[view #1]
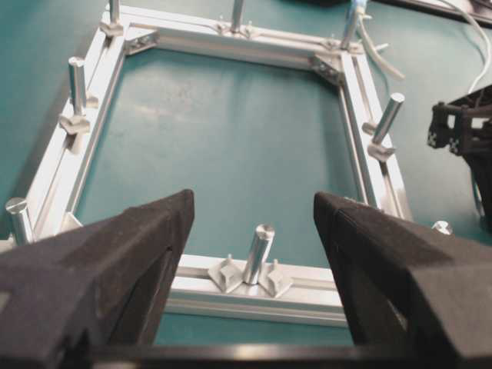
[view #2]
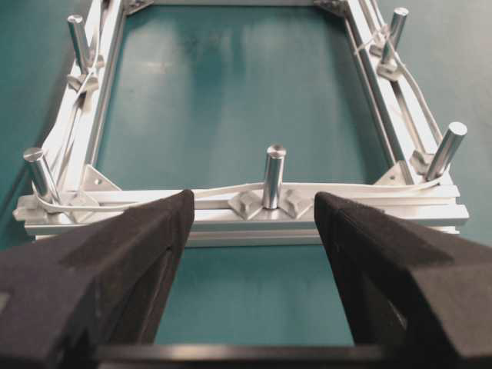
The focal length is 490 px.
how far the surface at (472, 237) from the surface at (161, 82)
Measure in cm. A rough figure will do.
roughly 31 cm
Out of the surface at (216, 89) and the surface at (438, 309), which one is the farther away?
the surface at (216, 89)
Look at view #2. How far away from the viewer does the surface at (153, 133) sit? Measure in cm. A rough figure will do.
roughly 43 cm
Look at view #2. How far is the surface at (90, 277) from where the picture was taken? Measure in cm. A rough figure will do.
roughly 9 cm
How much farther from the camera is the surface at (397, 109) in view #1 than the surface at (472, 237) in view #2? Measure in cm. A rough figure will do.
7 cm
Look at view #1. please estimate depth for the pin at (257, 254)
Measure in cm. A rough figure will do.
roughly 31 cm
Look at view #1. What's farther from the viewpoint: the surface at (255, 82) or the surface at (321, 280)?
the surface at (255, 82)
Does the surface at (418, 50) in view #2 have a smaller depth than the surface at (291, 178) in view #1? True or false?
false
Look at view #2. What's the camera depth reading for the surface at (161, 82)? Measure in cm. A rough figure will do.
roughly 48 cm
